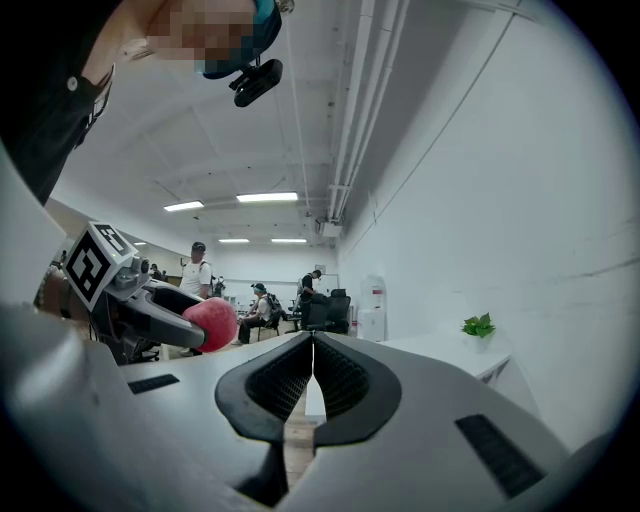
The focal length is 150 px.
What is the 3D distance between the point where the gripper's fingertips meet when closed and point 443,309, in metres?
1.186

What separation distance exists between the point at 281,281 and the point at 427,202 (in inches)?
183.70

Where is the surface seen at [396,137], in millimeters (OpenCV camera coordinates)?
(895, -1368, 1362)

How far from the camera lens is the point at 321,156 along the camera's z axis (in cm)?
253.2

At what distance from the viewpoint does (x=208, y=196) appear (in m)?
3.429

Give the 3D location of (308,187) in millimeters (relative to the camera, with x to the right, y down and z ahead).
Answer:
(-249, -1625, 3394)

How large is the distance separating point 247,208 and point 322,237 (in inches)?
103.14

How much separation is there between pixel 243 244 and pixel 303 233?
2.271 m

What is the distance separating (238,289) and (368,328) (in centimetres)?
481.8

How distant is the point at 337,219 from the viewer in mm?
3434

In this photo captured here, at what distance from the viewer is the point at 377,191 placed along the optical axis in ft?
6.684

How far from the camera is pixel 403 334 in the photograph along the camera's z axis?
1304mm

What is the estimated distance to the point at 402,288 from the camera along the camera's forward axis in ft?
4.663

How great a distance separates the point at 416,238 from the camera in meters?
1.216

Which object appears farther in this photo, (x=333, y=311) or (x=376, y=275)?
(x=333, y=311)

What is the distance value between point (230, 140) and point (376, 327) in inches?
147.39

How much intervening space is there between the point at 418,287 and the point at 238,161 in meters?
3.566

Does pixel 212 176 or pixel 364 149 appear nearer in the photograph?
pixel 364 149

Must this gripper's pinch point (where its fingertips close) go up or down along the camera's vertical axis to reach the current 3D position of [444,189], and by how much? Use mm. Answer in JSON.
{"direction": "up", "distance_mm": 524}

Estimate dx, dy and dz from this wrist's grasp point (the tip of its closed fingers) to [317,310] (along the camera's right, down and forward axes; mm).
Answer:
(-17, 840, 2264)

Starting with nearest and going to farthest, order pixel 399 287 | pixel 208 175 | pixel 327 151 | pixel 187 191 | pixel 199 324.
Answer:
1. pixel 199 324
2. pixel 399 287
3. pixel 327 151
4. pixel 208 175
5. pixel 187 191

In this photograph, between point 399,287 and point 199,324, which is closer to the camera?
point 199,324

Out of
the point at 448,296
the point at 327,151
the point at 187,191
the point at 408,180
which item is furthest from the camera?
the point at 187,191

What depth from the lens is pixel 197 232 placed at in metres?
4.744

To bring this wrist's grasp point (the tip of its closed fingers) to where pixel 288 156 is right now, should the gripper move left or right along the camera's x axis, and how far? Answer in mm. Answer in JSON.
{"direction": "left", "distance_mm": 566}

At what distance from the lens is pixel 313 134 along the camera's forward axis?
6.898 ft

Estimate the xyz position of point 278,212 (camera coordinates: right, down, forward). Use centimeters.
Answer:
(-117.7, -126.0, 420.7)
